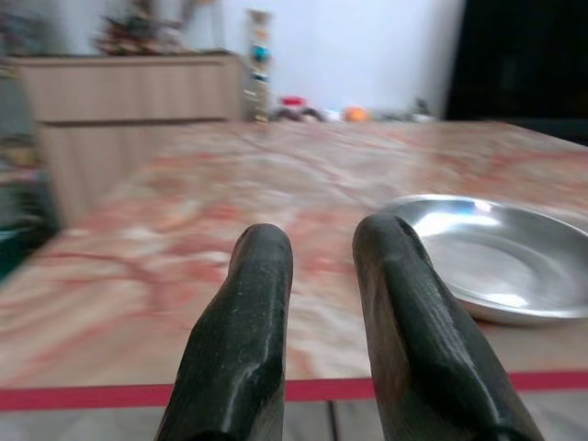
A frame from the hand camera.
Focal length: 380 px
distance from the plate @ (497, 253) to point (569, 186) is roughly 29.0 cm
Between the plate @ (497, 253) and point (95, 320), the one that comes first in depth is point (95, 320).
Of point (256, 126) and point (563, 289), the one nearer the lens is point (563, 289).
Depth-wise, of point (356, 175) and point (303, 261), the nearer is point (303, 261).
